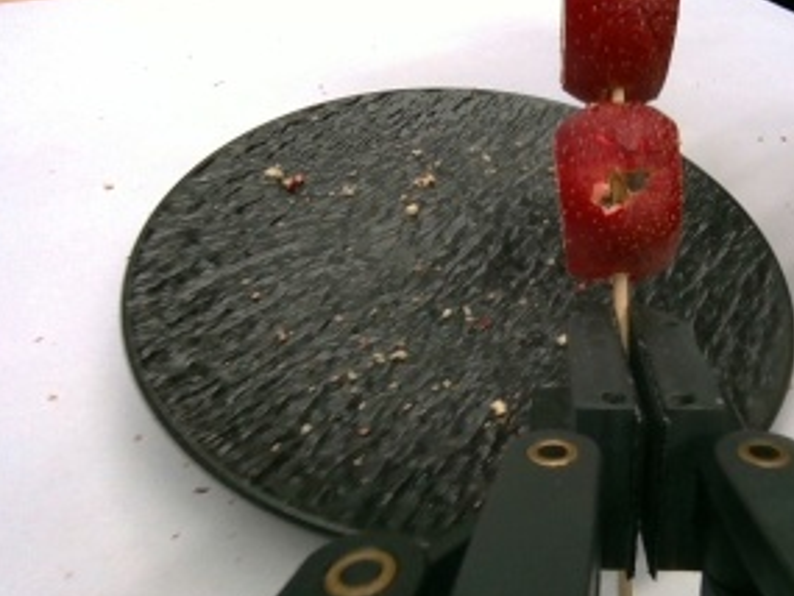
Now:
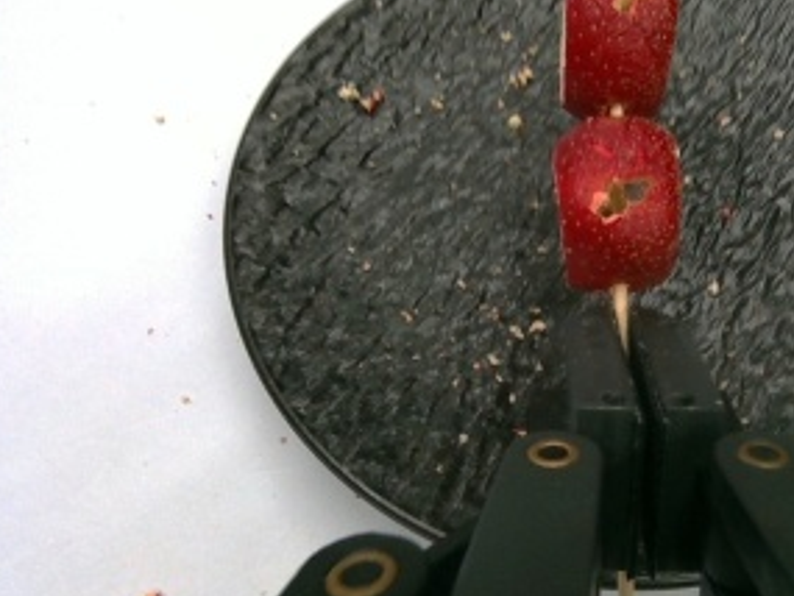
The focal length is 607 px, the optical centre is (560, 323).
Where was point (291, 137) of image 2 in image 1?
[214, 196]
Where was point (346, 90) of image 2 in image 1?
[273, 170]
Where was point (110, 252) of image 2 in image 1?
[26, 278]
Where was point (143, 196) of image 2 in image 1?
[74, 240]
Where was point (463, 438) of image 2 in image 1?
[309, 431]
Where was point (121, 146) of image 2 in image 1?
[67, 203]
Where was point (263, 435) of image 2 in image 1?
[122, 434]
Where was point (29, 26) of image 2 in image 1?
[18, 117]
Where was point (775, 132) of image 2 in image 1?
hidden
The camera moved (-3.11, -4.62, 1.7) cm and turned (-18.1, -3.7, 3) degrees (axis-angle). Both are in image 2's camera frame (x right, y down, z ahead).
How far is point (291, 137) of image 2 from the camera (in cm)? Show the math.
In image 1: (214, 196)
Lens distortion: small
With the camera's turn undone = (214, 196) rotated by (18.1, 3.7, -3) degrees = (215, 3)
Shift in y = 3 - 137 = -134 px
Pixels from centre = 3 - 323 = -320 px
Depth = (focal length * move down - pixels from centre * move ahead) / shift = (607 * (-4.62) - (-320) * 1.7) / (-134) = (-2804.34 - (-544)) / (-134) = -2260.34 / (-134) = 16.9 cm
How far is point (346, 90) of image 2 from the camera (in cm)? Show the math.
In image 1: (273, 170)
Lens distortion: small
With the camera's turn undone = (273, 170) rotated by (18.1, 3.7, -3) degrees = (270, -34)
Shift in y = -34 - 90 = -124 px
Pixels from centre = -34 - 323 = -357 px
Depth = (focal length * move down - pixels from centre * move ahead) / shift = (607 * (-4.62) - (-357) * 1.7) / (-124) = (-2804.34 - (-606.9)) / (-124) = -2197.44 / (-124) = 17.7 cm
